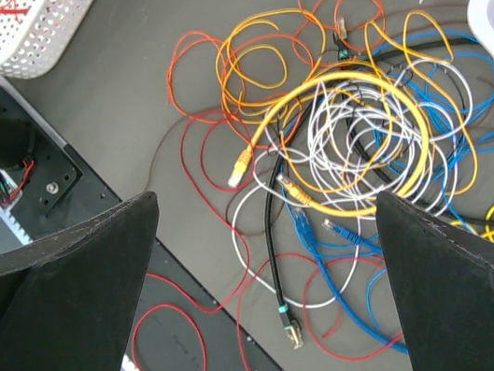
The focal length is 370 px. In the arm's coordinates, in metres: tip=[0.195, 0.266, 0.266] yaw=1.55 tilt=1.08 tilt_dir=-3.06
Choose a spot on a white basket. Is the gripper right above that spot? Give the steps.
White basket: pixel (23, 49)
Where the gripper would land: (314, 214)
Gap right in the image ~ -0.331 m
Gap up in the image ~ 0.189 m
Image right, in the arm's axes = (cos(yaw), sin(yaw)) = (cos(1.55), sin(1.55)) = (0.021, 1.000)
Image up, in the arm's axes = (-sin(yaw), cos(yaw)) = (-1.000, 0.021)
Move = gap right * image right + gap up * image up = -0.331 * (0.021, 1.000) + 0.189 * (-1.000, 0.021) = (-0.196, -0.327) m
Goal = tip + move = (0.195, 0.266) + (-0.196, -0.327) = (-0.001, -0.061) m
Distance to move = sqrt((-0.196)**2 + (-0.327)**2) = 0.381 m
Lined up (within 0.02 m)? 0.381 >= 0.02, so no
